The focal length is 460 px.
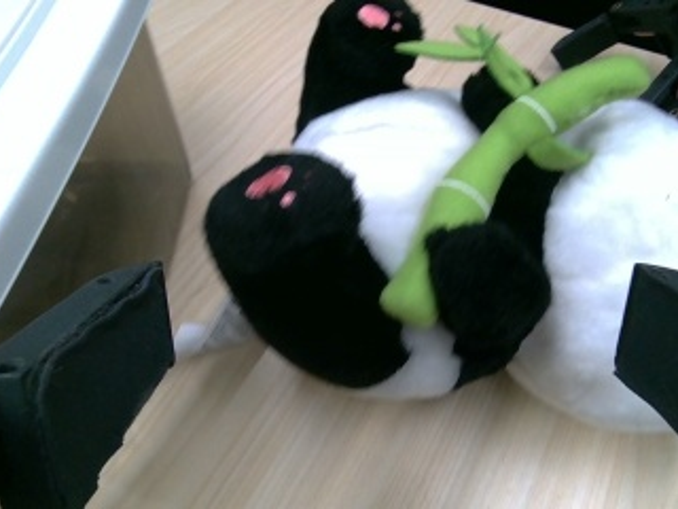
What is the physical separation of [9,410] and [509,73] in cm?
17.5

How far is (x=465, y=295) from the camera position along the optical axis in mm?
142

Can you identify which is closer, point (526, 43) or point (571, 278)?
point (571, 278)

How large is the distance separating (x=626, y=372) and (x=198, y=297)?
8.48 inches

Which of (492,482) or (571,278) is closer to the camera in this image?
(571,278)

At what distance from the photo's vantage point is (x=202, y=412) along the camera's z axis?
0.224 meters

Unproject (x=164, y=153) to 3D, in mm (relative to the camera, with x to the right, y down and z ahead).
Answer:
(-97, -56, 257)

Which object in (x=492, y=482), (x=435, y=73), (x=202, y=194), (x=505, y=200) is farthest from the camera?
(x=435, y=73)

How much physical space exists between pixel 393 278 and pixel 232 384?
120 mm

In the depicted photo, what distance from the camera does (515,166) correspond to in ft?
0.555

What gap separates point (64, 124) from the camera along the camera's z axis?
140mm

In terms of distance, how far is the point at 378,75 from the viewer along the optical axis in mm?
198

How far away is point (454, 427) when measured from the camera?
21.5 centimetres

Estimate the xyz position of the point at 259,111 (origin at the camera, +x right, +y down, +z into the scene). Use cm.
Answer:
(-5.8, -10.5, 33.8)

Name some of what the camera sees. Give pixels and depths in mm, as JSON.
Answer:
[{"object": "green bamboo stalk", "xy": [494, 149], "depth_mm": 159}]

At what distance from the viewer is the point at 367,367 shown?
16.6 cm

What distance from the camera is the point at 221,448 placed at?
215 mm
